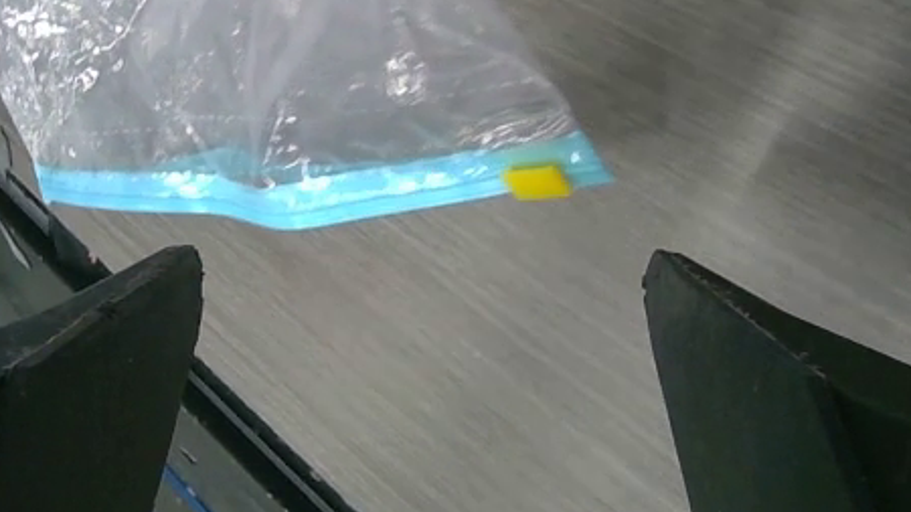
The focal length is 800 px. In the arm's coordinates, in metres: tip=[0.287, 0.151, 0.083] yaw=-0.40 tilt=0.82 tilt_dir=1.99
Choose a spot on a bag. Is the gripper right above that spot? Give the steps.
Bag: pixel (231, 23)
Where the gripper would land: (539, 200)
Error right in the picture ≈ -0.128 m
Error up in the picture ≈ 0.024 m
Picture right, in the arm's axes = (cos(yaw), sin(yaw)) = (cos(-0.40), sin(-0.40)) = (0.921, -0.389)
Picture up, in the arm's axes = (-sin(yaw), cos(yaw)) = (0.389, 0.921)
Move = error right · picture right + error up · picture up = -0.128 · (0.921, -0.389) + 0.024 · (0.389, 0.921) = (-0.109, 0.072) m
Goal = tip + move = (0.287, 0.151) + (-0.109, 0.072) = (0.178, 0.223) m
Distance to move = √((-0.109)² + 0.072²) = 0.131 m
Lined up (within 0.02 m)? 0.131 ≥ 0.02, so no
